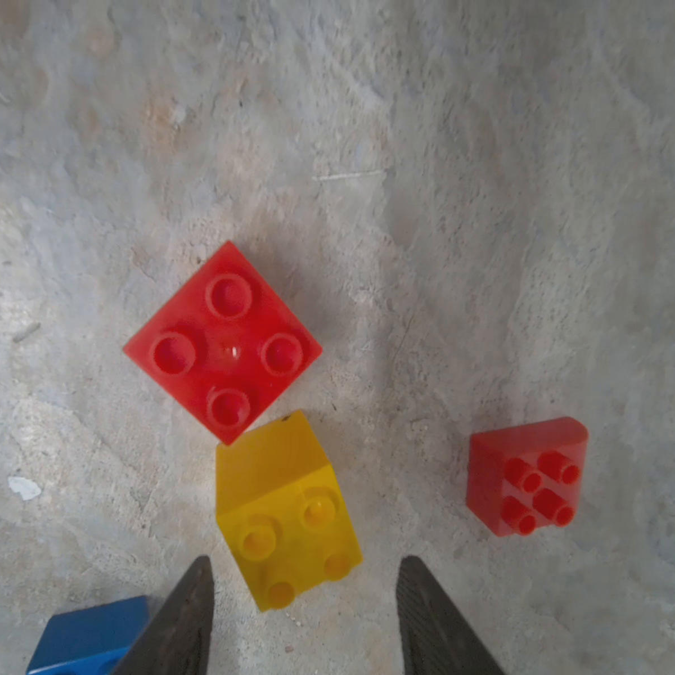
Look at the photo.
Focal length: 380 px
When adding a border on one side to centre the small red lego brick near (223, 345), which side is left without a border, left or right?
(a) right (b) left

(a)

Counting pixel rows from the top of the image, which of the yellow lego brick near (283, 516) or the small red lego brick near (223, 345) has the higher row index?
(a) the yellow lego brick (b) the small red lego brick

(a)

